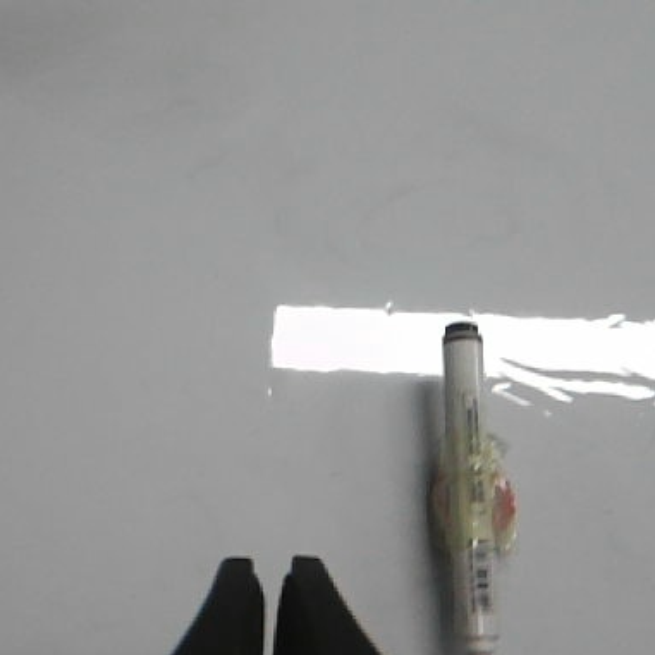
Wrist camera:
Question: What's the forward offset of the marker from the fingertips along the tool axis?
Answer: 16.6 cm

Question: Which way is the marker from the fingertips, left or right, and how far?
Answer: Right: 7.1 cm

